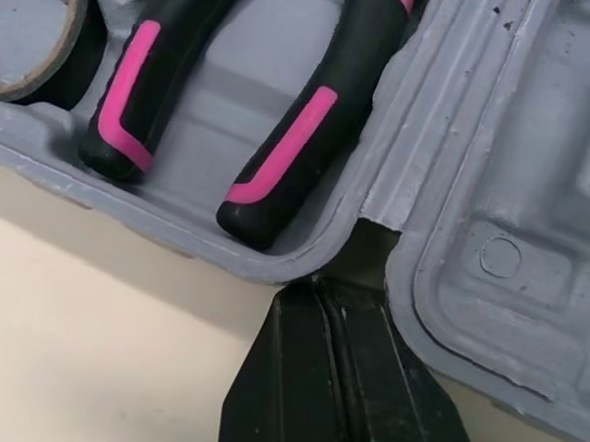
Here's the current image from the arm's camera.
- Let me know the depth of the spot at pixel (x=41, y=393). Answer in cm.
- The range from the camera to the spot at pixel (x=41, y=393) is 10.1 centimetres.
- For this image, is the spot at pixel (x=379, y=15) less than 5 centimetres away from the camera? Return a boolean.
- false
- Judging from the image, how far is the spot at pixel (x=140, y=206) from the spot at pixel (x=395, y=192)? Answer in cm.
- The direct distance between the spot at pixel (x=140, y=206) and the spot at pixel (x=395, y=192) works out to 4.4 centimetres.
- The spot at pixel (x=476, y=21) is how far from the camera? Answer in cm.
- From the viewpoint of this photo, the spot at pixel (x=476, y=21) is 9.0 centimetres away.
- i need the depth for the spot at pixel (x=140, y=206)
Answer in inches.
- The spot at pixel (x=140, y=206) sits 3.4 inches from the camera.
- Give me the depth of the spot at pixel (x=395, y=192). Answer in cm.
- The depth of the spot at pixel (x=395, y=192) is 8.0 centimetres.
